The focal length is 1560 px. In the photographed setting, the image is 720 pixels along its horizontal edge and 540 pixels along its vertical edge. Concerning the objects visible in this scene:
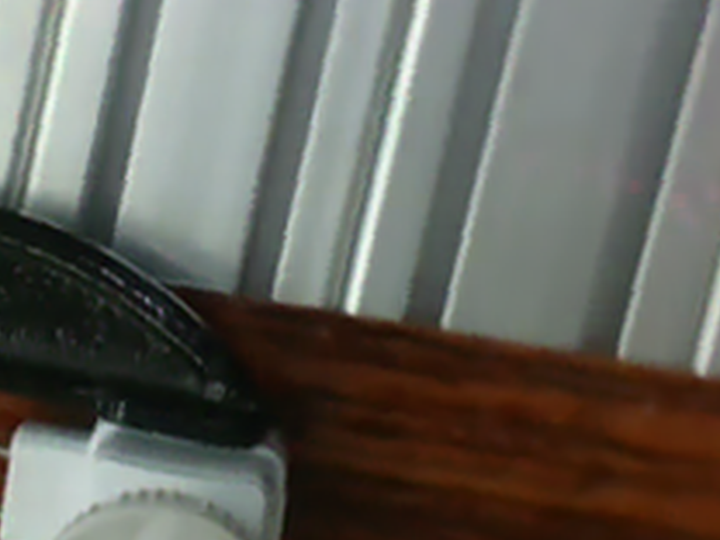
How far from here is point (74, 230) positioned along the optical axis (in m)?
0.364

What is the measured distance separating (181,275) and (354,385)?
48 millimetres

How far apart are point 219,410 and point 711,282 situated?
4.51 inches

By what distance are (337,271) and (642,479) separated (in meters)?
0.083

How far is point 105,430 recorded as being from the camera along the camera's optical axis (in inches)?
13.76

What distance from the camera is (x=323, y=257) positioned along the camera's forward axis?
364mm

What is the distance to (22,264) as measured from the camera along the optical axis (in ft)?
1.145

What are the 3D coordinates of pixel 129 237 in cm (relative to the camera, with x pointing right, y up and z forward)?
(-5.4, 0.8, 36.4)

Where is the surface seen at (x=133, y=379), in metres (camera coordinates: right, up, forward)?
(-0.051, -0.025, 0.350)

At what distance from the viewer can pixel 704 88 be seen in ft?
1.182

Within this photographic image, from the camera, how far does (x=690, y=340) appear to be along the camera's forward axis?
0.367 m

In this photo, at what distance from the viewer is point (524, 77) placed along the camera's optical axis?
36.0 centimetres

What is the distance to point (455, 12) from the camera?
0.358 meters

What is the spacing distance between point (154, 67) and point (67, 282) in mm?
54

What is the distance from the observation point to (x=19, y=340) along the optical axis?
352 millimetres

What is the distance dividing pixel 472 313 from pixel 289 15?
0.264 feet

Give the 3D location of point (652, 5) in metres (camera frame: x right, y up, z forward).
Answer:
(0.064, 0.059, 0.358)

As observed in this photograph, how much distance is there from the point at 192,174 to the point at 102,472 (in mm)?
72
